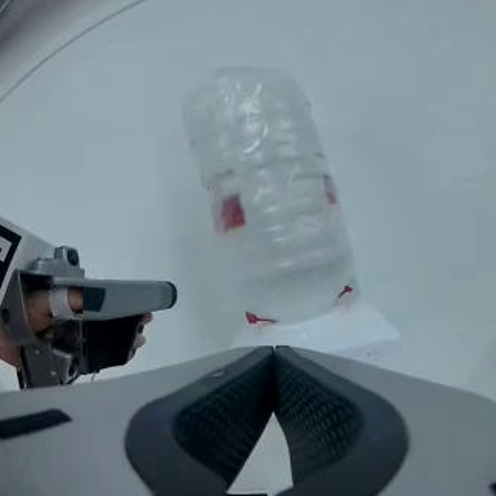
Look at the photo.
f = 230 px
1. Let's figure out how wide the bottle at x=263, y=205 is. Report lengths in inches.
9.2 in
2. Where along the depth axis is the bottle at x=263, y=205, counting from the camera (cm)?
37.3 cm.
